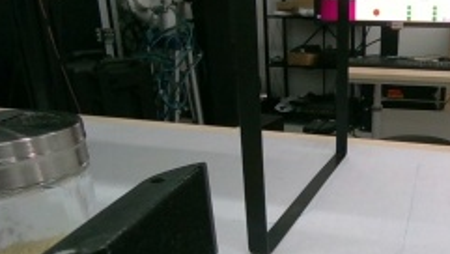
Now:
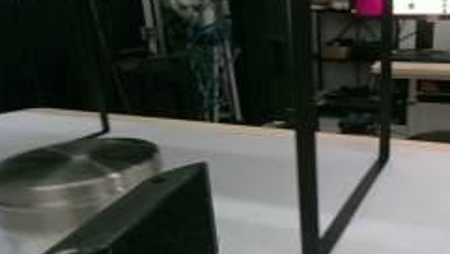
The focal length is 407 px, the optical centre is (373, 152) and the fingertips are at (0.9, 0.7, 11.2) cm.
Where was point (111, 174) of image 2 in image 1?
[22, 139]
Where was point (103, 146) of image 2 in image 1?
[19, 116]
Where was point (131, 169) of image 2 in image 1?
[47, 134]
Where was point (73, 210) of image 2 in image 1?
out of view
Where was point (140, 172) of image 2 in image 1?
[57, 139]
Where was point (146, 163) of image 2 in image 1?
[65, 131]
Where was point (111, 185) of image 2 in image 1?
[21, 150]
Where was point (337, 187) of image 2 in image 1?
[290, 181]
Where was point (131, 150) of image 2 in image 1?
[50, 120]
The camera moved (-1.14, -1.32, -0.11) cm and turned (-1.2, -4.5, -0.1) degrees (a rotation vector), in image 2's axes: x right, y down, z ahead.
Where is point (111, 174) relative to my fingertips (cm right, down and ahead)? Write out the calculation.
Match in image 1: (22, 139)
Lens distortion: small
Corrected for the turn = (22, 139) rotated by (1.2, 4.5, 0.1) degrees = (74, 131)
Disparity in y = 131 - 174 = -43 px
Pixels from centre = 131 - 152 = -21 px
Depth = (focal length × move down - pixels from centre × move ahead) / disparity = (407 × (-1.32) - (-21) × (-0.11)) / (-43) = (-537.24 - 2.31) / (-43) = -539.55 / (-43) = 12.5 cm
Right of the camera = (x - centre x) × depth / focal length = (111 - 373) × 12.5 / 407 = -8.0 cm
Down from the camera = (y - centre y) × depth / focal length = (174 - 152) × 12.5 / 407 = 0.7 cm
Offset = (right, down, depth) - fingertips = (-8.0, 0.7, 12.5) - (0.9, 0.7, 11.2) = (-8.9, 0.0, 1.3) cm
Between the fingers? no
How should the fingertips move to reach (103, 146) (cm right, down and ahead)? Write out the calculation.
Match in image 1: (19, 116)
Lens distortion: small
Corrected for the turn = (19, 116) rotated by (1.2, 4.5, 0.1) degrees = (71, 109)
Disparity in y = 109 - 146 = -37 px
Pixels from centre = 109 - 152 = -43 px
Depth = (focal length × move down - pixels from centre × move ahead) / disparity = (407 × (-1.32) - (-43) × (-0.11)) / (-37) = (-537.24 - 4.73) / (-37) = -541.97 / (-37) = 14.6 cm
Right of the camera = (x - centre x) × depth / focal length = (103 - 373) × 14.6 / 407 = -9.7 cm
Down from the camera = (y - centre y) × depth / focal length = (146 - 152) × 14.6 / 407 = -0.2 cm
Offset = (right, down, depth) - fingertips = (-9.7, -0.2, 14.6) - (0.9, 0.7, 11.2) = (-10.6, -0.9, 3.4) cm
Between the fingers? no
